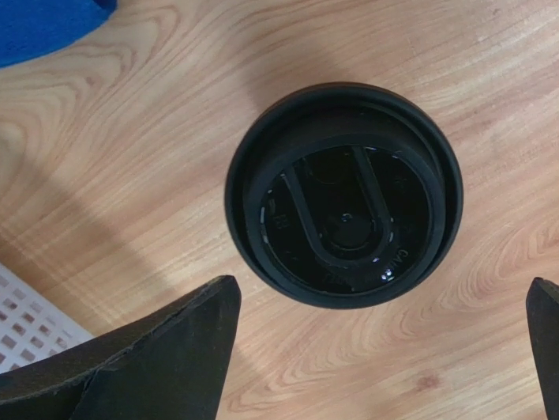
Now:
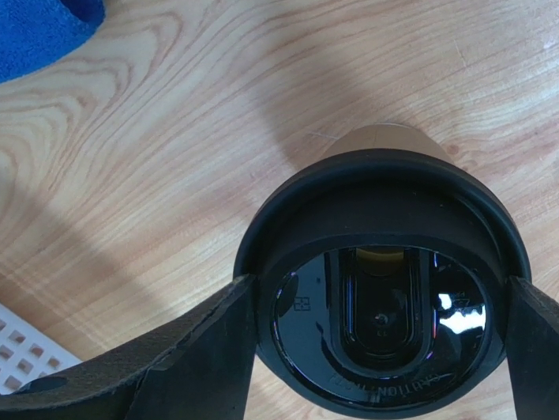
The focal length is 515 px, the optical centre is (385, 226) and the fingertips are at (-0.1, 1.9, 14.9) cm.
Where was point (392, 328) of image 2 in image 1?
[355, 224]
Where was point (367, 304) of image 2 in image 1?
[332, 208]
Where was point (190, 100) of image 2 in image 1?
[185, 80]
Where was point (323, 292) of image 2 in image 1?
[297, 204]
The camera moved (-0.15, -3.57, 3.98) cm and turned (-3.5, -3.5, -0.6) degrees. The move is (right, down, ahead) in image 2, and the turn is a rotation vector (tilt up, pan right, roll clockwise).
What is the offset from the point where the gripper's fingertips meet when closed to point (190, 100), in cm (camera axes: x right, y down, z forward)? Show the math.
In image 1: (185, 80)
Lens distortion: small
Corrected for the turn = (185, 80) rotated by (3.5, 3.5, 0.6) degrees = (219, 47)
Parallax in y = 47 − 100 = -53 px
Pixels from centre = 47 − 226 = -179 px
Depth = (focal length × move down − pixels from centre × move ahead) / parallax = (515 × (-3.57) − (-179) × 3.98) / (-53) = (-1838.55 − (-712.42)) / (-53) = -1126.13 / (-53) = 21.2 cm
Right of the camera = (x − centre x) × depth / focal length = (190 − 385) × 21.2 / 515 = -8.0 cm
Down from the camera = (y − centre y) × depth / focal length = (100 − 226) × 21.2 / 515 = -5.2 cm
Offset = (right, down, depth) − fingertips = (-8.0, -5.2, 21.2) − (-0.1, 1.9, 14.9) = (-7.9, -7.1, 6.3) cm
Between the fingers? no
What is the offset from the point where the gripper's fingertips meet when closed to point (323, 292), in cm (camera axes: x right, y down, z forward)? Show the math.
In image 1: (297, 204)
Lens distortion: small
Corrected for the turn = (297, 204) rotated by (3.5, 3.5, 0.6) degrees = (329, 172)
Parallax in y = 172 − 292 = -120 px
Pixels from centre = 172 − 226 = -54 px
Depth = (focal length × move down − pixels from centre × move ahead) / parallax = (515 × (-3.57) − (-54) × 3.98) / (-120) = (-1838.55 − (-214.92)) / (-120) = -1623.63 / (-120) = 13.5 cm
Right of the camera = (x − centre x) × depth / focal length = (323 − 385) × 13.5 / 515 = -1.6 cm
Down from the camera = (y − centre y) × depth / focal length = (292 − 226) × 13.5 / 515 = 1.7 cm
Offset = (right, down, depth) − fingertips = (-1.6, 1.7, 13.5) − (-0.1, 1.9, 14.9) = (-1.5, -0.2, -1.4) cm
Between the fingers? maybe
